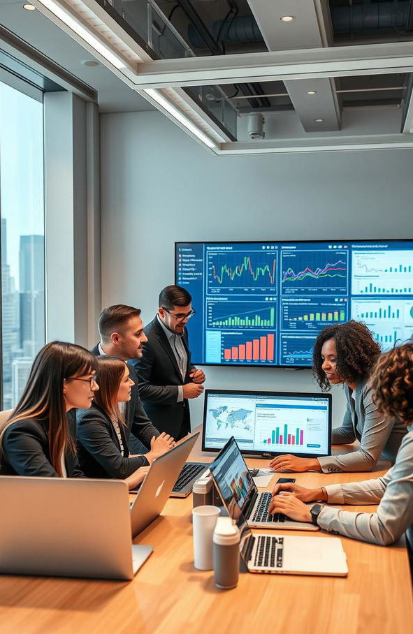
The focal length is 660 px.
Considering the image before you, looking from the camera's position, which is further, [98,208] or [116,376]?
[98,208]

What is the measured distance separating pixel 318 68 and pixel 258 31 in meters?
1.47

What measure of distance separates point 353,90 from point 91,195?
89.1 inches

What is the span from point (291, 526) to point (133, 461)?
27.4 inches

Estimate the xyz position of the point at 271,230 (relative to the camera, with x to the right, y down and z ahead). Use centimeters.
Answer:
(51, -67, 514)

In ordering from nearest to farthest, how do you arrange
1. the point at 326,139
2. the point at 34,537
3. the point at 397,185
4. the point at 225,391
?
the point at 34,537
the point at 225,391
the point at 326,139
the point at 397,185

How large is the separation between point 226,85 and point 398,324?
2.12 metres

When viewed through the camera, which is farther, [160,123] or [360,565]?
[160,123]

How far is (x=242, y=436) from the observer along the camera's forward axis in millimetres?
2926

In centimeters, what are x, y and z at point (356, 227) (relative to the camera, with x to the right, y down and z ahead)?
(114, -67, 498)

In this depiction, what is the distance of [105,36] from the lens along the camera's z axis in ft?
7.50

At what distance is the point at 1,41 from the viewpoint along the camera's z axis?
4.00 meters

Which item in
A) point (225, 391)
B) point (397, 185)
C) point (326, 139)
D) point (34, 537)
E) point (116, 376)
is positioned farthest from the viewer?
point (397, 185)

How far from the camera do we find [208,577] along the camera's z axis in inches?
67.0

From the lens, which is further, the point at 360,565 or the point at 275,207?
the point at 275,207

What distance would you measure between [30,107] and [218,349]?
2.33 m

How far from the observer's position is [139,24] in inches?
95.1

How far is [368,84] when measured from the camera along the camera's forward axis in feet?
15.4

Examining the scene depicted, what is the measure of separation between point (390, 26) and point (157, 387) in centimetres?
247

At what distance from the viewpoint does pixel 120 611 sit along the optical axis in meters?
1.51

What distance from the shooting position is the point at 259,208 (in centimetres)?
516

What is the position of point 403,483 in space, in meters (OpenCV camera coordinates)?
(0.54, 0.46, 1.81)

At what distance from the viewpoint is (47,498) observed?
1.61 metres
